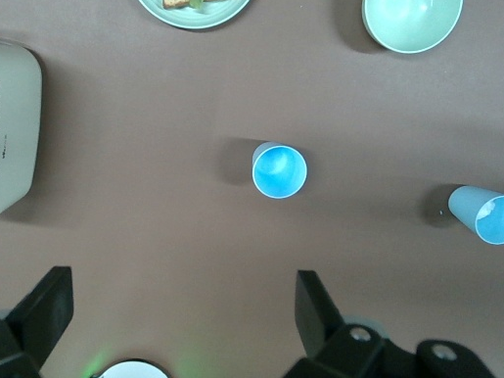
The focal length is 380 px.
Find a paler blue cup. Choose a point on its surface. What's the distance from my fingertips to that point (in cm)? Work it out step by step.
Where the fingertips would meet: at (184, 290), depth ≈ 16.4 cm
Paler blue cup: at (489, 213), depth ≈ 57.4 cm
Ahead = object depth − fingertip depth = 57.4 − 16.4 = 41.0 cm
Right of the fingertips ≈ 44.0 cm
Down from the fingertips ≈ 4.0 cm
Distance = √(ahead² + right² + down²) = √(41.0² + 44.0² + 4.0²) = 60.3 cm
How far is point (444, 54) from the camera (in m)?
0.585
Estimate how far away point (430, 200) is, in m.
0.635
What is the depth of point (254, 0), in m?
0.568
